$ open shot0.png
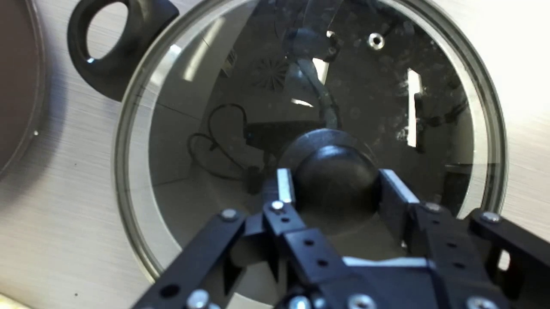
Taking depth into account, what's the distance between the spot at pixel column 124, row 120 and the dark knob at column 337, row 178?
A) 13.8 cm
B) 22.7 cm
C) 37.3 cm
A
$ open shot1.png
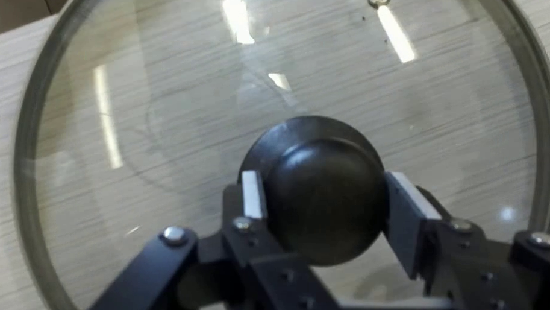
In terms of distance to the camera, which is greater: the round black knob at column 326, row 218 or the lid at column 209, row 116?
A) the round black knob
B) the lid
B
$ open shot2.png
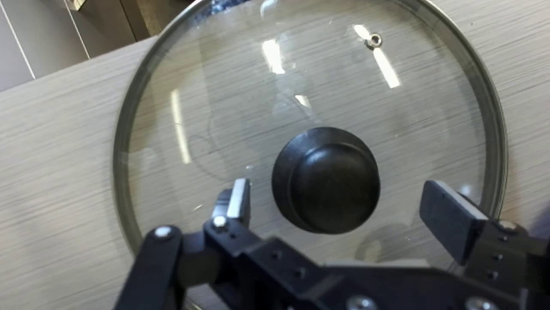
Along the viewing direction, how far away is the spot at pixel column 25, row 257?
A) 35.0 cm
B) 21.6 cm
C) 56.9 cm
B
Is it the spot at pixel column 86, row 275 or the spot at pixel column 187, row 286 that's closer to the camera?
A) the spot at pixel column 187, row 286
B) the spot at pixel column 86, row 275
A
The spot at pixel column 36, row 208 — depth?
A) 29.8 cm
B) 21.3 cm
B
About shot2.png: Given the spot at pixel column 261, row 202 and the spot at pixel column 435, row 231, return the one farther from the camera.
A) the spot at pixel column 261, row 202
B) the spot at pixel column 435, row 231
A
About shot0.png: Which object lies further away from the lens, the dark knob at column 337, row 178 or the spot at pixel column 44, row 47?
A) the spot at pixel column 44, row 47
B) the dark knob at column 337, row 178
A
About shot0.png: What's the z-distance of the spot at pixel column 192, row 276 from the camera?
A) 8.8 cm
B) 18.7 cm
A
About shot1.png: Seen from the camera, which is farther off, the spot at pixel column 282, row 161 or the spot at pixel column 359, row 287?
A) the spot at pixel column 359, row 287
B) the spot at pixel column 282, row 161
A
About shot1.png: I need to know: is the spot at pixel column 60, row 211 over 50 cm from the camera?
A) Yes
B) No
B
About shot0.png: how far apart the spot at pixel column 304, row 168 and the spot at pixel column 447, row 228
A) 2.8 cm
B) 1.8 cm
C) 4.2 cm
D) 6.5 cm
D
